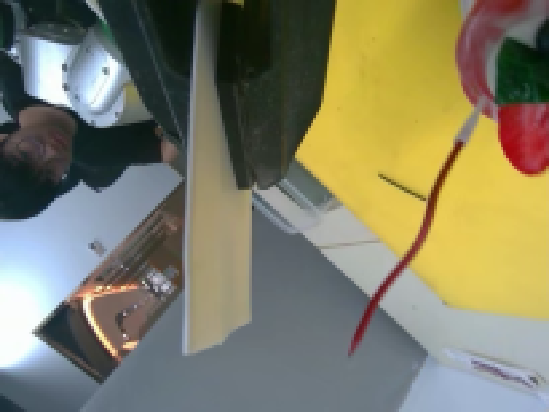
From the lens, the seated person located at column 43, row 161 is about 838 mm away.
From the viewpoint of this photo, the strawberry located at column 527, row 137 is 123 mm away.
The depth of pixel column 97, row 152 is 909 mm.
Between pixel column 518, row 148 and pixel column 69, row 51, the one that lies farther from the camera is pixel column 69, row 51.
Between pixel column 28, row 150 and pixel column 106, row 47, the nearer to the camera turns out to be pixel column 106, row 47.
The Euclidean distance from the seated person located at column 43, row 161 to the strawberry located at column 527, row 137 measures 982 mm.
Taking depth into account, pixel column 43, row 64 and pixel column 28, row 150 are 696 mm apart.
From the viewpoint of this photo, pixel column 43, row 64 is 263 mm away.
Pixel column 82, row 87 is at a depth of 233 mm.
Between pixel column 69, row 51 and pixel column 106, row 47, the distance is 69 mm.
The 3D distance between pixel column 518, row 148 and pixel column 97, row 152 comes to 974 mm.
